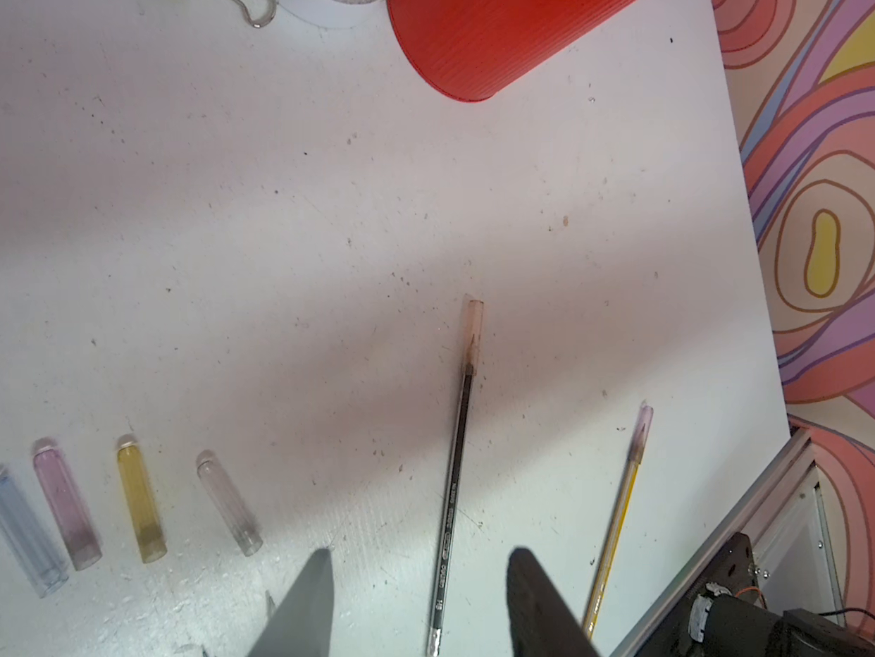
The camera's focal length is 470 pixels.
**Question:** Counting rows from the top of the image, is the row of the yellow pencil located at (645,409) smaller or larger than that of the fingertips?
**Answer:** Smaller

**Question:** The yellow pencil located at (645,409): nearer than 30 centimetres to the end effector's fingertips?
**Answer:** Nope

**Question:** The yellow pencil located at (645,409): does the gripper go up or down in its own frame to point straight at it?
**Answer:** Down

